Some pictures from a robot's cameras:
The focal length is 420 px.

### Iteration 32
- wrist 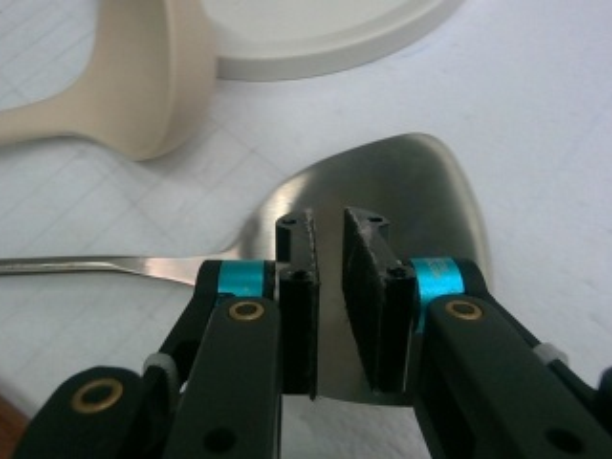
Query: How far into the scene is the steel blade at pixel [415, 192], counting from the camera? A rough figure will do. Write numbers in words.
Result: fourteen centimetres

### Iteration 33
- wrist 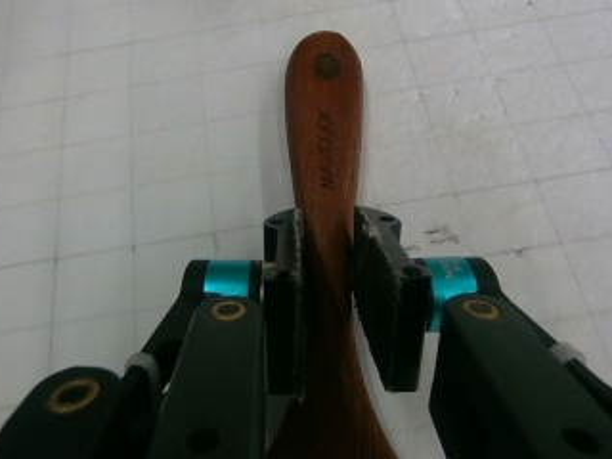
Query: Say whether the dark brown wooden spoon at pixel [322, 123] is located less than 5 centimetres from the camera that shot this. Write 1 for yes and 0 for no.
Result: 0
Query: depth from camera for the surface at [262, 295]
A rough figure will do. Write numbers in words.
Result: seven centimetres

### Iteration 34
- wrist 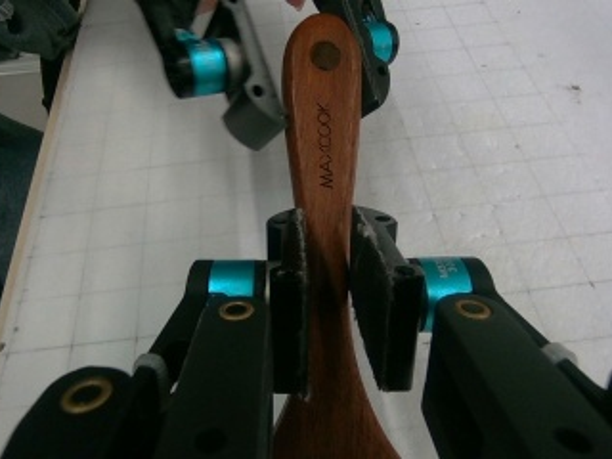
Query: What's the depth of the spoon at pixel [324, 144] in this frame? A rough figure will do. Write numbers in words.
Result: ten centimetres
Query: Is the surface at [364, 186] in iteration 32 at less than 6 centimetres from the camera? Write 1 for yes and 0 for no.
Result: 0
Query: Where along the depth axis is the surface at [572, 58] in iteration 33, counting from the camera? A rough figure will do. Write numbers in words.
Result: fourteen centimetres
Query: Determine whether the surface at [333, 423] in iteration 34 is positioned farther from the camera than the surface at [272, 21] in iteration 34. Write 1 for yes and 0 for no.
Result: 0
